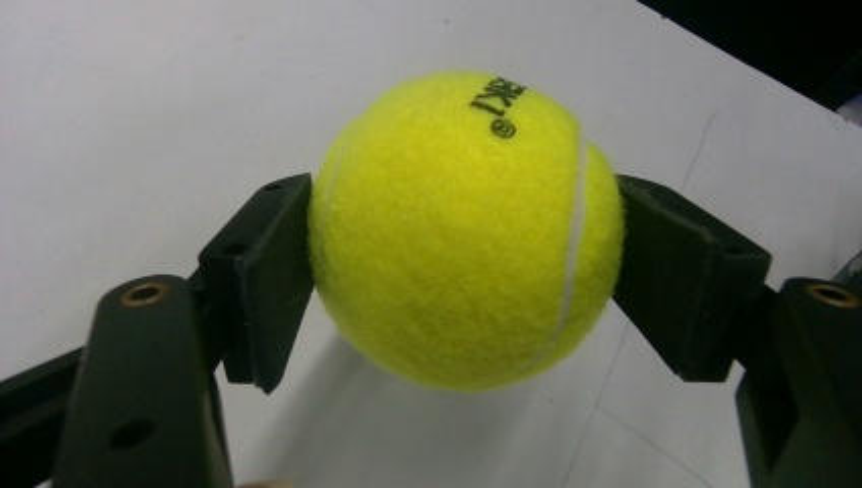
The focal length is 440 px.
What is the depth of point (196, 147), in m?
0.174
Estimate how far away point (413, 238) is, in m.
0.062
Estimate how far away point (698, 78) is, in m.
0.263
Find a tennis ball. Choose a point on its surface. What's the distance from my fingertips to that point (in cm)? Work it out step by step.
Where the fingertips would meet: at (450, 225), depth: about 10.8 cm
Tennis ball: at (464, 218), depth: about 6.1 cm
Ahead = object depth - fingertip depth = 6.1 - 10.8 = -4.7 cm
Right of the fingertips: about 0.0 cm
Down from the fingertips: about 0.1 cm
Straight-line distance = sqrt(ahead^2 + right^2 + down^2) = sqrt((-4.7)^2 + 0.0^2 + 0.1^2) = 4.7 cm
